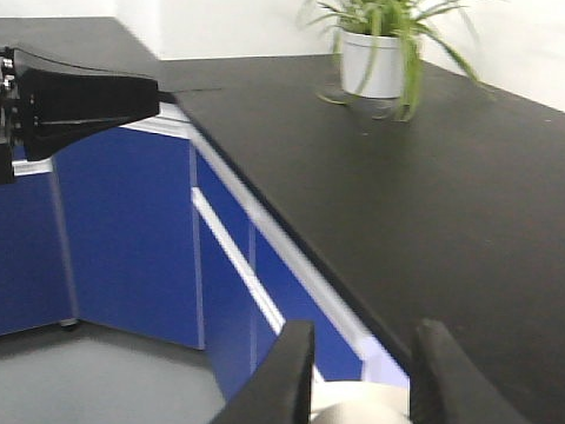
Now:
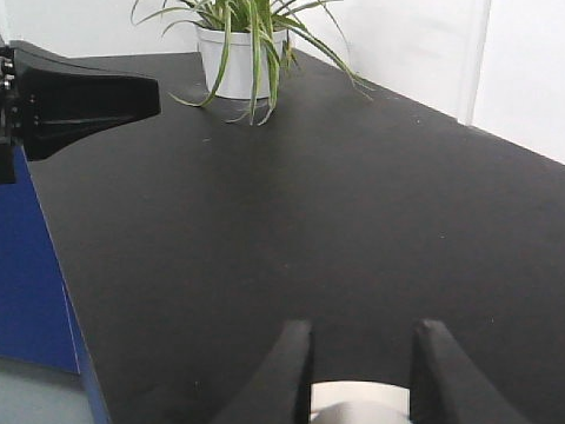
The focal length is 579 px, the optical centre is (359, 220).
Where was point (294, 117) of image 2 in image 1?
[434, 114]
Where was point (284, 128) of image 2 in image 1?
[430, 125]
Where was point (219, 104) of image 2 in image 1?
[360, 102]
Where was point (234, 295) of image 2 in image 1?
[460, 264]
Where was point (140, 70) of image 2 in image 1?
[275, 70]
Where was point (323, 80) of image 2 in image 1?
[443, 81]
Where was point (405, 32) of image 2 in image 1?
[530, 36]
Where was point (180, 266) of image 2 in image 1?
[402, 240]
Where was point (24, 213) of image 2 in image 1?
[178, 198]
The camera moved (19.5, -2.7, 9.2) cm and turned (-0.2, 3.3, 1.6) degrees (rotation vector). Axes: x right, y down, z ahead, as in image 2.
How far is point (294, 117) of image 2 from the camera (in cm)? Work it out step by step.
In image 1: (434, 114)
Lens distortion: small
Without the rotation = (434, 114) rotated by (0.2, -3.3, -1.6) degrees = (397, 111)
Parallax in x = 397 - 294 = 103 px
Pixels from centre = 397 - 359 = 38 px
Depth = (focal length * move right - pixels from centre * move ahead) / parallax = (579 * 19.5 - 38 * 9.2) / 103 = (11290.5 - 349.6) / 103 = 10940.9 / 103 = 106.2 cm
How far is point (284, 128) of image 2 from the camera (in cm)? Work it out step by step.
In image 1: (430, 125)
Lens distortion: small
Without the rotation = (430, 125) rotated by (0.2, -3.3, -1.6) degrees = (394, 122)
Parallax in x = 394 - 284 = 110 px
Pixels from centre = 394 - 359 = 35 px
Depth = (focal length * move right - pixels from centre * move ahead) / parallax = (579 * 19.5 - 35 * 9.2) / 110 = (11290.5 - 322) / 110 = 10968.5 / 110 = 99.7 cm
